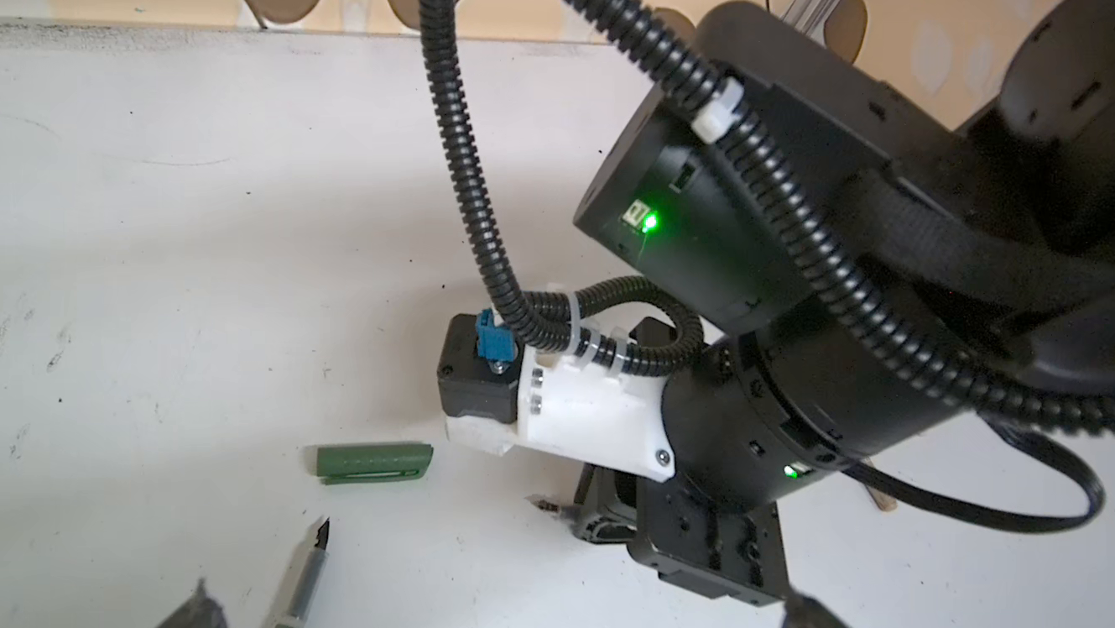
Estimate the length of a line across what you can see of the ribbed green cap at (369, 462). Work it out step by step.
Actual size ≈ 6.0 cm
Edges: (308, 466), (432, 459)
Apparent size = √((432 - 308)² + (466 - 459)²) = 124 px
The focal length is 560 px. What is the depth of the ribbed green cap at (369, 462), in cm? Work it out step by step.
Depth = focal length · actual size / apparent size = 560 · 6.0 / 124 = 27.1 cm
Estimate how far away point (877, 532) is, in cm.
35.7
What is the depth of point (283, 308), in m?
0.328
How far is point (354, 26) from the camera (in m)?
0.534
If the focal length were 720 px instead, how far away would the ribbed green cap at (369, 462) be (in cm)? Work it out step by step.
Depth = focal length · actual size / apparent size = 720 · 6.0 / 124 = 34.8 cm
